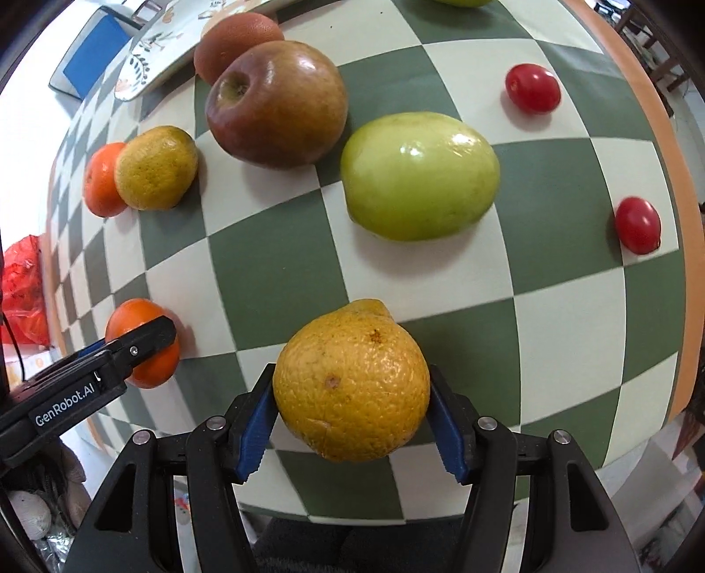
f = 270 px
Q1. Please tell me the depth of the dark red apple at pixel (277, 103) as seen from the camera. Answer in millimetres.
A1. 74mm, roughly.

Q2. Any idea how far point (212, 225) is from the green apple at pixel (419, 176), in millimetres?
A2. Around 115mm.

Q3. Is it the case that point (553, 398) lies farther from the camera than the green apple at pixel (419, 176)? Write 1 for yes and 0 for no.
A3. 1

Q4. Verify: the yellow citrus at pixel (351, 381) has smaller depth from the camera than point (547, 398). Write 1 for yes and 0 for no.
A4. 1

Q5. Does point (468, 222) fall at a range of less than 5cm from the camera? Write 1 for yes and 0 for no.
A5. 0

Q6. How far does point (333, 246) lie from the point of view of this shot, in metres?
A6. Approximately 0.118m.

